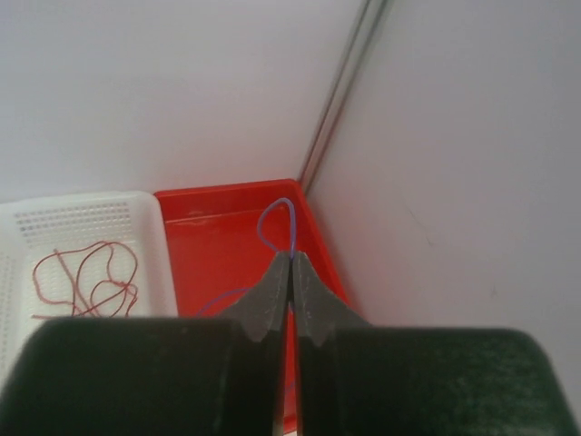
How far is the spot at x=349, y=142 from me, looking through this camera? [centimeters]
The spot at x=349, y=142 sits about 59.0 cm away.
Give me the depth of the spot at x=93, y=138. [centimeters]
The spot at x=93, y=138 sits about 51.2 cm away.
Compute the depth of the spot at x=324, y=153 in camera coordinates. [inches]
The camera is 26.5 in from the spot at x=324, y=153.
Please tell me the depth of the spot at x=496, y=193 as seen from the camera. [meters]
Depth: 0.350 m.
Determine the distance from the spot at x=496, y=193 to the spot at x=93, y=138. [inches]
I get 20.7 in.
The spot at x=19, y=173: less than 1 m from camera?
yes
